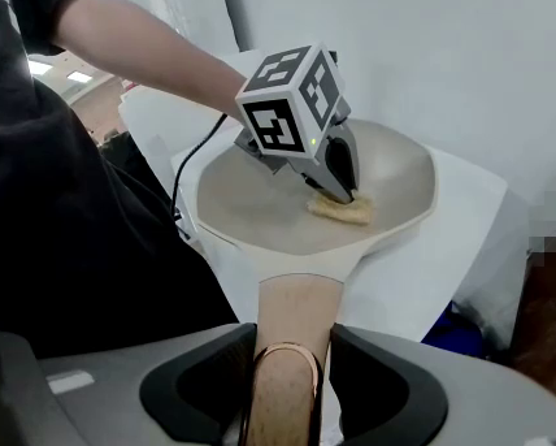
The spot at (164,92) appears at a camera distance of twenty-one inches.
Checking the spot at (429,258) against the spot at (233,126), the farther from the camera turns out to be the spot at (233,126).
The spot at (416,104) lies at roughly twelve inches from the camera.
